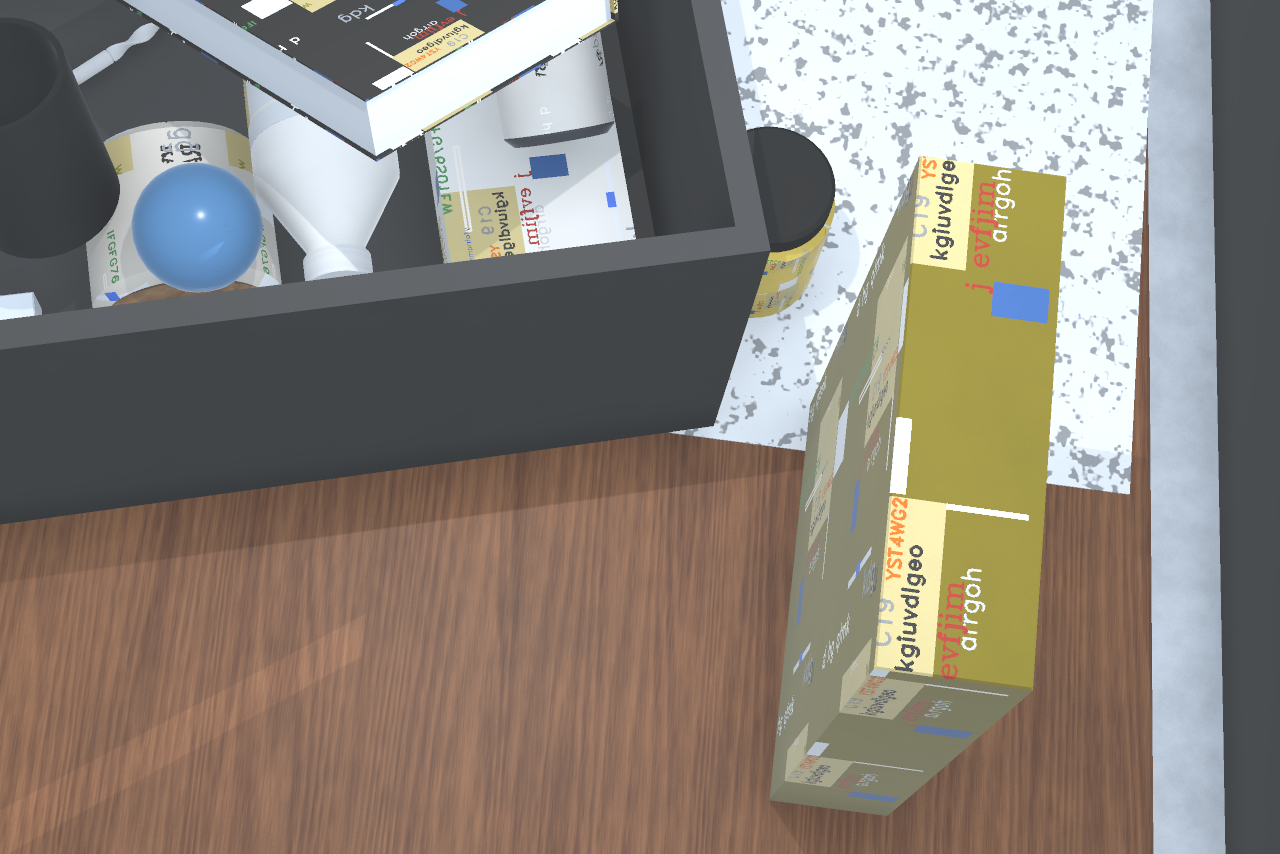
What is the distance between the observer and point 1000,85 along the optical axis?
116.6cm

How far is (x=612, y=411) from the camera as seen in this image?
1.05m

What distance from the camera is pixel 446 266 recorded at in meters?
0.88

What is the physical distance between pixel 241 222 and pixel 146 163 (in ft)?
0.27

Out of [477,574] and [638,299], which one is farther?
[477,574]

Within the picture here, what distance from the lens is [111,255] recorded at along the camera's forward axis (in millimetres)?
1016

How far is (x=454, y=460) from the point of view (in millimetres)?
1077

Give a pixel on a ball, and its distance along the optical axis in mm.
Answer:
(197, 227), 955 mm

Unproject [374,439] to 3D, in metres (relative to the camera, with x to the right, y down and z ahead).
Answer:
(-0.122, 0.006, 1.027)

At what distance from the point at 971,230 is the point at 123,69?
1.651ft

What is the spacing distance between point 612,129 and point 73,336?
327mm

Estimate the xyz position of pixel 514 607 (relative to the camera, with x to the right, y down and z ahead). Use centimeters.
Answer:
(-6.0, 8.6, 106.0)

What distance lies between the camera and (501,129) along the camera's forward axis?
1079 millimetres

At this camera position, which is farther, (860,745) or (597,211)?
(597,211)

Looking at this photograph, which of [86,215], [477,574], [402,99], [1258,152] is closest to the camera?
[402,99]

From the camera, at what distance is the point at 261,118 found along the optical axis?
0.99 meters

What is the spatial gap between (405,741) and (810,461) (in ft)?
0.76

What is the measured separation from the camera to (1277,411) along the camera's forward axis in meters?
1.63
